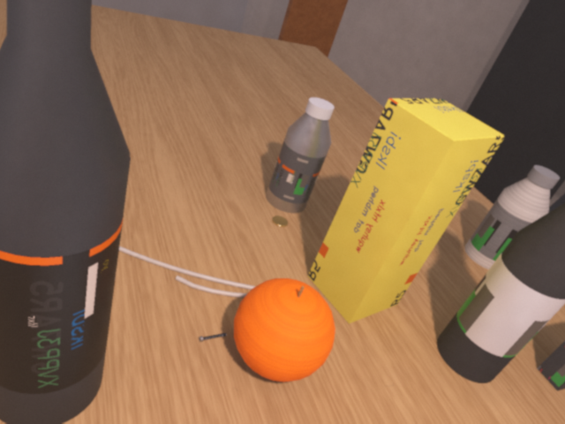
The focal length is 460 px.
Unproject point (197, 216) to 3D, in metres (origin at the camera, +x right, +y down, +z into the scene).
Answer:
(-0.096, 0.005, 0.513)

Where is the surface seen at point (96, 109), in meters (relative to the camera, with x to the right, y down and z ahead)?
(-0.080, -0.044, 0.194)

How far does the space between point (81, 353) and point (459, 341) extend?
330mm

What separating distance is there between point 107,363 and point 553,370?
41.8 cm

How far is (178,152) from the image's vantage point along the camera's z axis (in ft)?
2.016

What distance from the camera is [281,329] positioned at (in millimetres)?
331

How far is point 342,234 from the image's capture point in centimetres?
43.9

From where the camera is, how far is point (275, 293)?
1.140 ft

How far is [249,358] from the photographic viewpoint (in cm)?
34.3

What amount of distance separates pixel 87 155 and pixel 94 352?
14.1 cm

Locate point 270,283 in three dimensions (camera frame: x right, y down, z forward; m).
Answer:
(-0.010, 0.056, 0.362)

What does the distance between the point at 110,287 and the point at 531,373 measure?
42.4cm

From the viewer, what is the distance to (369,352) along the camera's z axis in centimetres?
42.9

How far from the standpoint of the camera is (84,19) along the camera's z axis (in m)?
0.177

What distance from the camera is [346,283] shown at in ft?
1.458

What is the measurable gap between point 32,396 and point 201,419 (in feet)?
0.382

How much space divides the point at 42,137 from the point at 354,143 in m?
0.680

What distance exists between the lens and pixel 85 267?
0.223m
